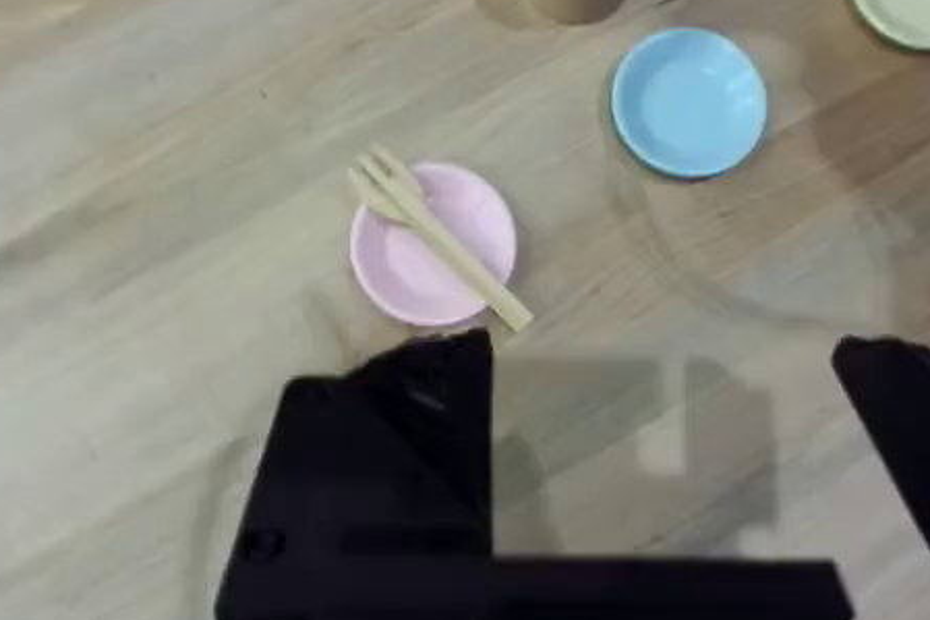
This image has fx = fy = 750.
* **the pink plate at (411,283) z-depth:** 36.3 centimetres
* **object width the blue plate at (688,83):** 7.9 centimetres
